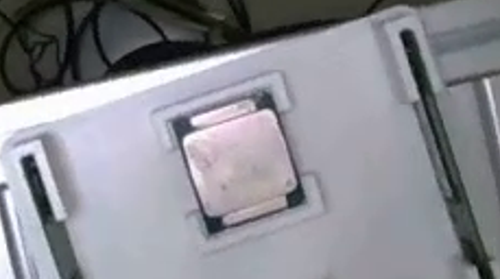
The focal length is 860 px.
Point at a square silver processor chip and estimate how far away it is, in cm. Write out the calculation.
Pixel: (236, 155)
Endpoints: (221, 107), (257, 217)
Size in pixels = √((257 − 221)² + (217 − 107)²) = 116 px
Physical size ≈ 5.0 cm
Distance = focal length × physical size ÷ size in pixels = 860 × 5.0 ÷ 116 = 37.1 cm
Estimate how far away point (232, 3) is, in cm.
124.3
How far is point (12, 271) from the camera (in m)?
0.386
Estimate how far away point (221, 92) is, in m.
0.371
